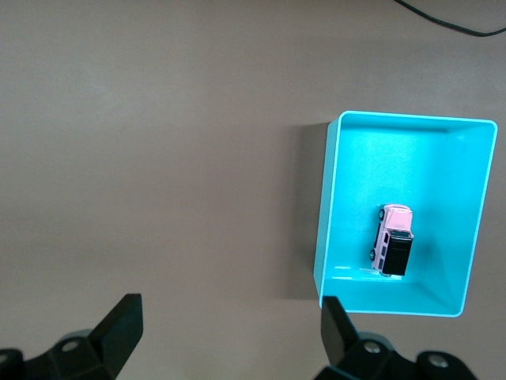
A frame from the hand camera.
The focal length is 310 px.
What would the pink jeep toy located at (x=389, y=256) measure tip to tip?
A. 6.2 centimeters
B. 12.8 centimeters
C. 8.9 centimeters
B
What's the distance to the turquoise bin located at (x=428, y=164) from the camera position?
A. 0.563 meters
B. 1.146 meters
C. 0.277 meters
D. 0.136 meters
A
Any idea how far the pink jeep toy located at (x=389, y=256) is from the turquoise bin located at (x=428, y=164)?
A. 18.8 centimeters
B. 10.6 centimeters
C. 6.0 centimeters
A
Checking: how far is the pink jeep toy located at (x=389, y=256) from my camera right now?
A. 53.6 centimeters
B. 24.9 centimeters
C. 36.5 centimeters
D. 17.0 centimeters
A
